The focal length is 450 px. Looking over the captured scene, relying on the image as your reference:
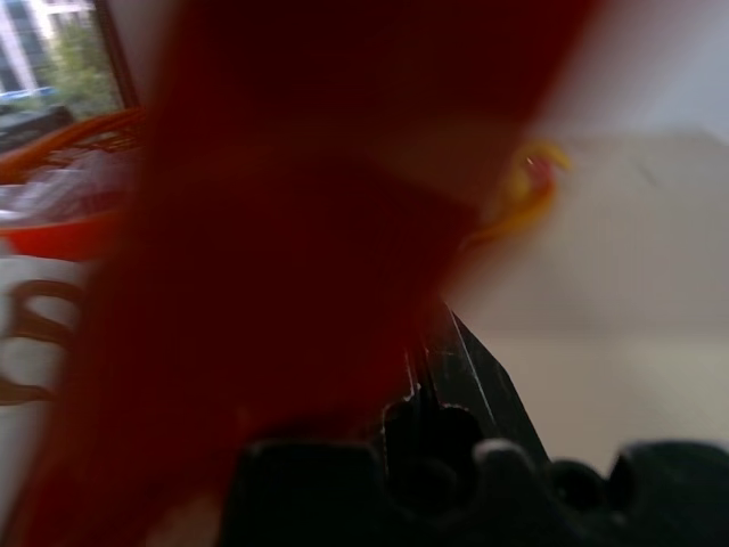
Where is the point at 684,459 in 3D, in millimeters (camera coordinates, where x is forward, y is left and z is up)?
(55, -40, -23)

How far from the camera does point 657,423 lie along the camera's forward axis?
191mm

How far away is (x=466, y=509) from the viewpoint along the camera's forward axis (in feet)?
0.175

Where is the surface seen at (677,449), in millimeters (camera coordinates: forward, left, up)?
(57, -40, -22)

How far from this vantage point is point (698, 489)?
0.051 metres

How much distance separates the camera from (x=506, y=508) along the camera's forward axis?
0.052 metres

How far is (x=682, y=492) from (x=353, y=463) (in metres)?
0.038

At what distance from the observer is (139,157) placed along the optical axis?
0.203 metres

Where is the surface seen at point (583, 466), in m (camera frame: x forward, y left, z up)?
(0.059, -0.030, -0.026)

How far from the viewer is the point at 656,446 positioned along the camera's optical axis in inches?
2.27

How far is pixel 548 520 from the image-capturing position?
0.051 m

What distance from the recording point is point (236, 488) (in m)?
0.053

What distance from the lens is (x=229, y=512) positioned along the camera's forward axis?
0.051 meters
